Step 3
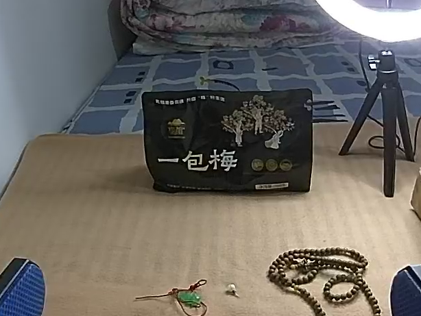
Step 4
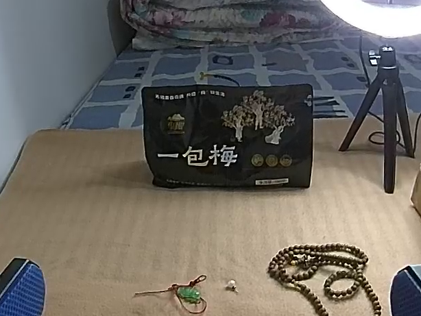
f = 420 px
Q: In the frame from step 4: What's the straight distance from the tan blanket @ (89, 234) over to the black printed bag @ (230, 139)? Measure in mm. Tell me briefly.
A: Around 230 mm, point to point.
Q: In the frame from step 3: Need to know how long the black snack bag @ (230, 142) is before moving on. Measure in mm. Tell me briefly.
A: Probably 236 mm.
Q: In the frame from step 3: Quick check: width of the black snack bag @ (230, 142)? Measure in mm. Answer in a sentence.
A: That'd be about 143 mm.
